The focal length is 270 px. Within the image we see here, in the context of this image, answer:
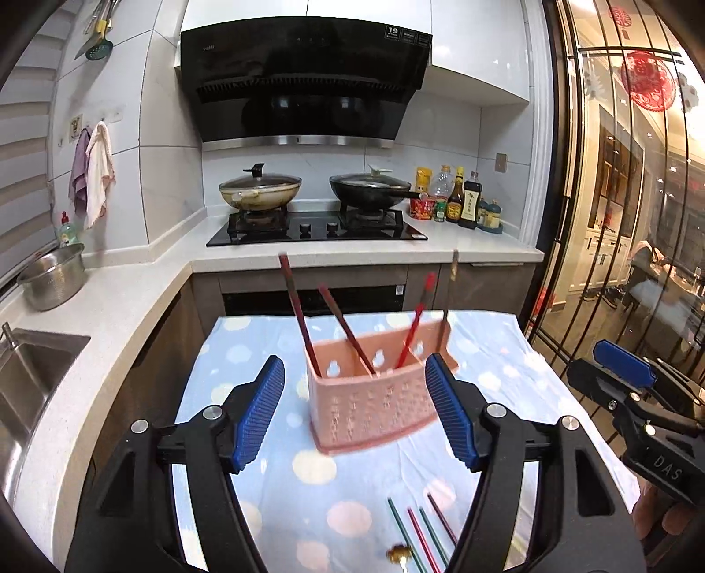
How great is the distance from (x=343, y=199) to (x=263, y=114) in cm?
51.6

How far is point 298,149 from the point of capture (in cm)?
113.3

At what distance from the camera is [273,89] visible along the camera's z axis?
81.7 centimetres

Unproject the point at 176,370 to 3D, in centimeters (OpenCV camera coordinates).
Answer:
(-45.4, 21.7, 56.5)

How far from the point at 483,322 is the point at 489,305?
1.669 ft

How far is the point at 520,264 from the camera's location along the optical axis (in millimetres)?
948

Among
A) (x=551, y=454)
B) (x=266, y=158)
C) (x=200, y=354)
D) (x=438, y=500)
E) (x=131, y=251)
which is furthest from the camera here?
(x=266, y=158)

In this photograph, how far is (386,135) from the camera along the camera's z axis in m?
1.107

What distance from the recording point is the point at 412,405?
303 millimetres

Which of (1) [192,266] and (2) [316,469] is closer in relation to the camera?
(2) [316,469]

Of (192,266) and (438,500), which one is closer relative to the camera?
(438,500)

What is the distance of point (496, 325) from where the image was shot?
579 mm

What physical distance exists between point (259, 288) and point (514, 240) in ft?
3.594

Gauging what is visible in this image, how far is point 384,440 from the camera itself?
0.319 metres

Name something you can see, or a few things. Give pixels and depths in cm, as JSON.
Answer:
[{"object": "blue spotted tablecloth", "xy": [506, 378], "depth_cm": 42.7}]

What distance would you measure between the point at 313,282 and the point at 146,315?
1.598 feet

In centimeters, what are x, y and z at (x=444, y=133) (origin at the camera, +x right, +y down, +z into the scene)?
(48.6, -81.3, 122.0)

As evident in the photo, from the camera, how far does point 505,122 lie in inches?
39.99
